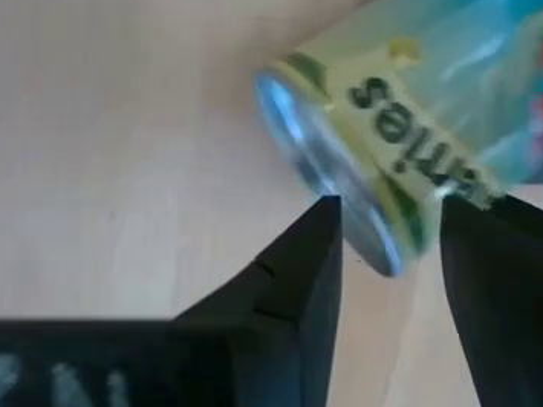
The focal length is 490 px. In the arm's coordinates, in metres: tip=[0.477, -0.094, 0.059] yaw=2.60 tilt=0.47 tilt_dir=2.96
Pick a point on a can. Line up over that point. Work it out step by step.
Can: at (422, 104)
Where the gripper would land: (384, 223)
Gap right in the image ≈ 0.005 m
Gap up in the image ≈ 0.027 m
Image right, in the arm's axes = (cos(yaw), sin(yaw)) = (cos(2.60), sin(2.60)) = (-0.857, 0.516)
Image up, in the arm's axes = (-sin(yaw), cos(yaw)) = (-0.516, -0.857)
Move = gap right × image right + gap up × image up = 0.005 × (-0.857, 0.516) + 0.027 × (-0.516, -0.857) = (-0.018, -0.021) m
New position = tip + move = (0.477, -0.094) + (-0.018, -0.021) = (0.459, -0.115) m
Length of the move = √((-0.018)² + (-0.021)²) = 0.028 m
Lined up already (within 0.02 m)? 0.028 ≥ 0.02, so no
